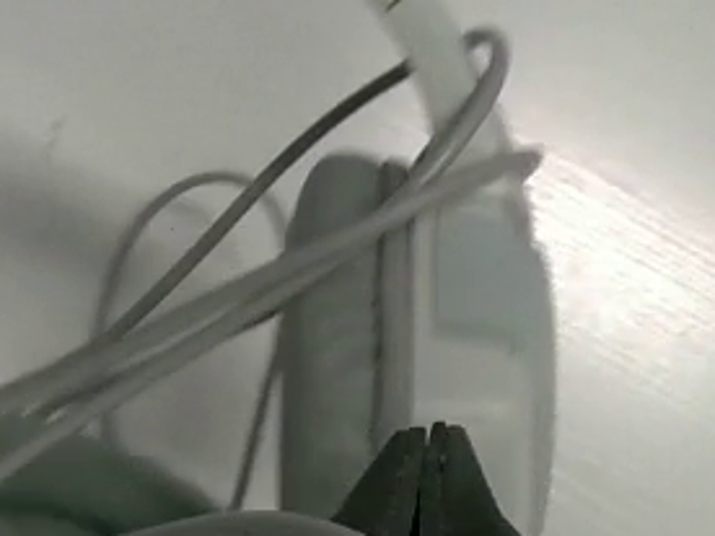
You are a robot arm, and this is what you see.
What distance is the surface at (27, 169) from the camera at, in centimeters? Round it. Answer in JSON.
Answer:
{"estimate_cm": 38}
Now find how far the surface at (457, 394) is from the surface at (586, 78). Answer in centimeters. Round it. Answer in JSON.
Answer:
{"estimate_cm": 26}
Is it more than 26 cm from the camera to the surface at (610, 457)? Answer in JSON.
Answer:
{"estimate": true}
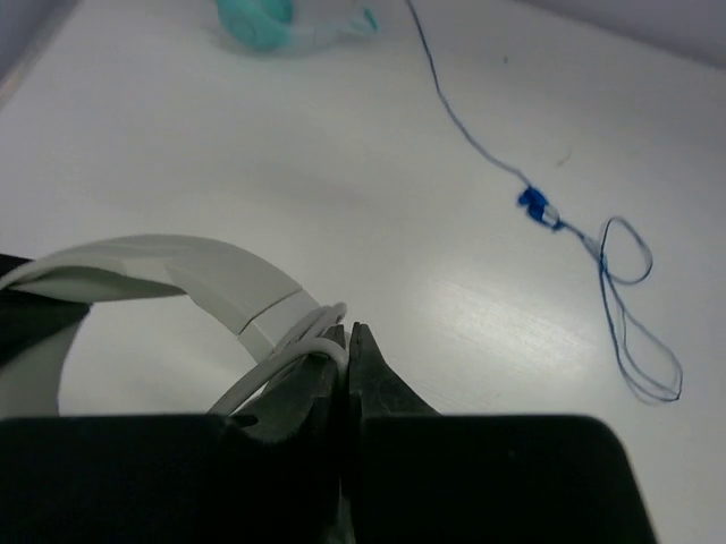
What distance is the surface at (507, 228) from the camera at, in centimeters? Round it. Answer in JSON.
Answer:
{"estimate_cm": 48}
Now find how far the surface at (20, 81) is from the surface at (507, 228). Answer in centimeters. Round it. Answer in JSON.
Answer:
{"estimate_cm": 62}
Is it more than 90 cm from the camera to the surface at (514, 37)? Answer in JSON.
Answer:
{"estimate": false}
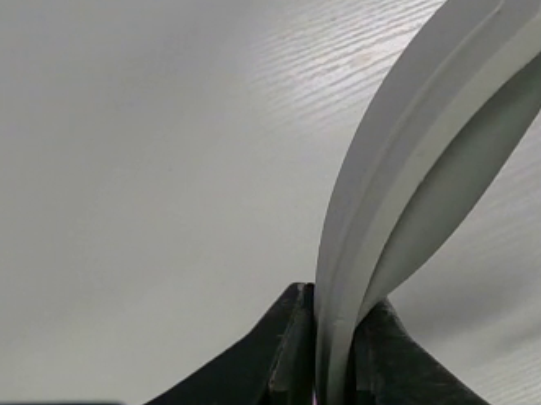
What distance is the surface at (223, 270) from the camera at, in centimeters? Round it. Answer in JSON.
Answer:
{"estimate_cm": 34}
Now find how far the surface at (260, 31) is from the surface at (445, 396). Answer in centimeters. Round it. Answer in JSON.
Answer:
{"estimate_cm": 29}
Is it more than 82 cm from the camera to the surface at (375, 84)? Answer in JSON.
Answer:
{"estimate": false}
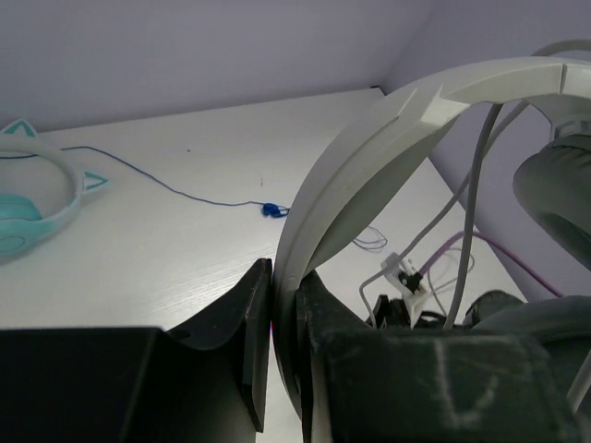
What distance is the surface at (576, 280) from the camera at, in centimeters? Round it. Answer in JSON.
Answer:
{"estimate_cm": 72}
Now find how far the surface at (503, 169) is from the surface at (270, 18). Answer in centimeters. Round it. Answer in JSON.
Answer:
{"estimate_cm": 57}
Is it more than 50 cm from the camera to the surface at (485, 48)? Answer in JSON.
Answer:
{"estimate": true}
